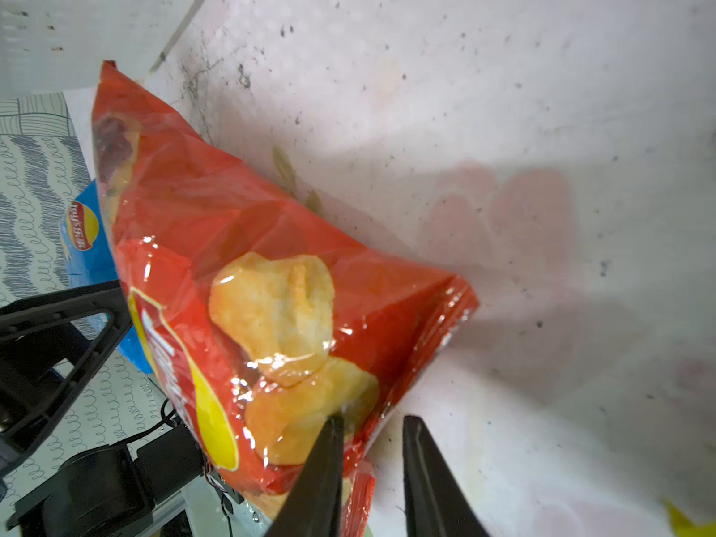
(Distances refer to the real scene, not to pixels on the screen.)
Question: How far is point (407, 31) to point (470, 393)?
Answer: 11.8 centimetres.

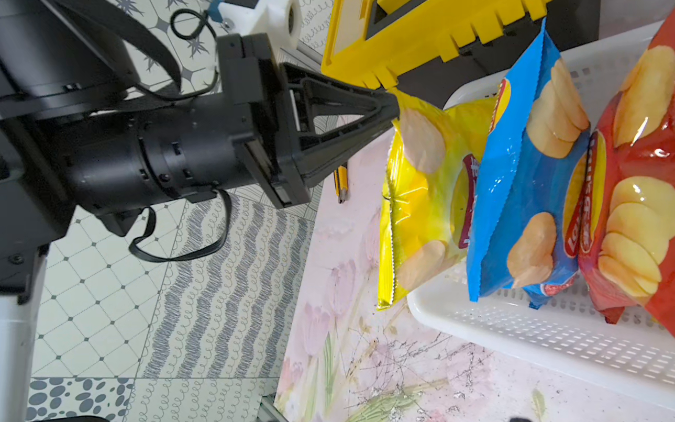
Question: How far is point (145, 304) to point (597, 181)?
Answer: 72.5 centimetres.

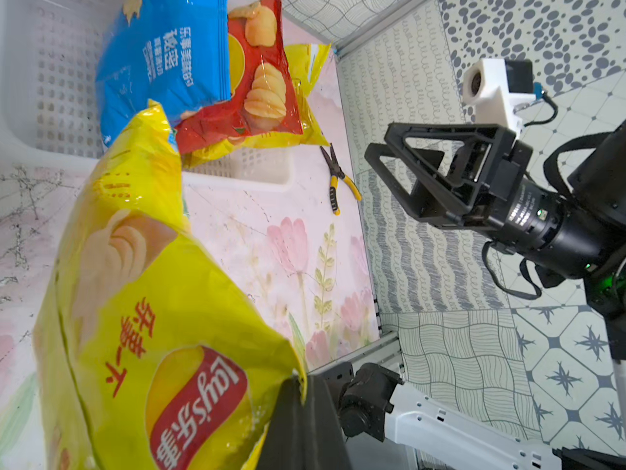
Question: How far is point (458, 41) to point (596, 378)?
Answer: 65.5 centimetres.

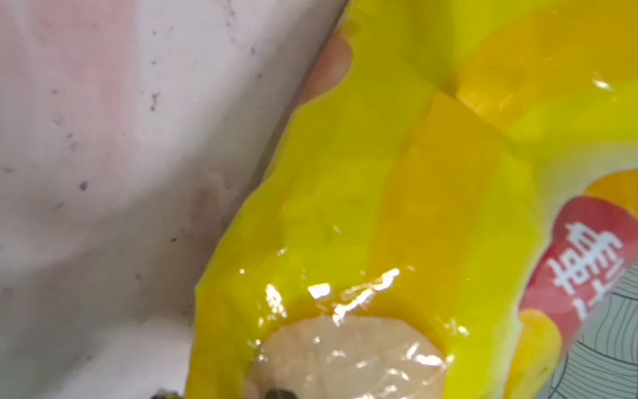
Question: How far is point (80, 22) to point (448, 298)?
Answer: 9.1 centimetres.

